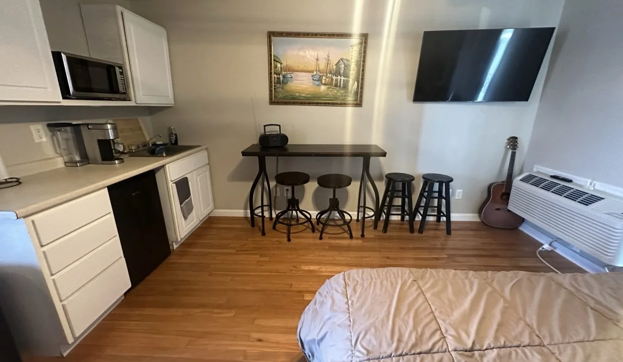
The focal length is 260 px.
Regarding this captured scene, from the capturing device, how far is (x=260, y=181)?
3.08 m

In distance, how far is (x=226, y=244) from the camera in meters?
2.57

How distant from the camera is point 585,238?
1.98m

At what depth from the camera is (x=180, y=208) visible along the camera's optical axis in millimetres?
2416

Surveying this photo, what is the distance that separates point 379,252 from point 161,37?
301cm

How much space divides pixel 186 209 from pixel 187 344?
1303mm

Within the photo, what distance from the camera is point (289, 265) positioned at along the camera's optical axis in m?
2.25

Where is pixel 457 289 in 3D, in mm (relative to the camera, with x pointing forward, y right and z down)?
(1015, 580, 430)

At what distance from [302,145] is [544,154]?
2.52m

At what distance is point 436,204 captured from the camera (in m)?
3.05

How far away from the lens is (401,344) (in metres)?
0.79

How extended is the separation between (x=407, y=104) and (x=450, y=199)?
1.27 metres

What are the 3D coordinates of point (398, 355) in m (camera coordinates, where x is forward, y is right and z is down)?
(0.76, 0.26, 0.52)

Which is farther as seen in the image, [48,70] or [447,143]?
[447,143]

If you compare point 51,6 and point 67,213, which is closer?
point 67,213

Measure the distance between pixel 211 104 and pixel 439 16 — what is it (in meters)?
2.52

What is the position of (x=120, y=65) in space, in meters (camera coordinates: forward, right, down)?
(2.06, -1.54, -0.93)

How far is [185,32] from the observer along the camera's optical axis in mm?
2631

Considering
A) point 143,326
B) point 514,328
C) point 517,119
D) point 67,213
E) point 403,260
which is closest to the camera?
point 514,328

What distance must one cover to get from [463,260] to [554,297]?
1473 millimetres

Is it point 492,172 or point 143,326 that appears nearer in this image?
point 143,326

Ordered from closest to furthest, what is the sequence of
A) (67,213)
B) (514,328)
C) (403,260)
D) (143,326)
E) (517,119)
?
1. (514,328)
2. (67,213)
3. (143,326)
4. (403,260)
5. (517,119)

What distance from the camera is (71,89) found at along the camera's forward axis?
1658 mm
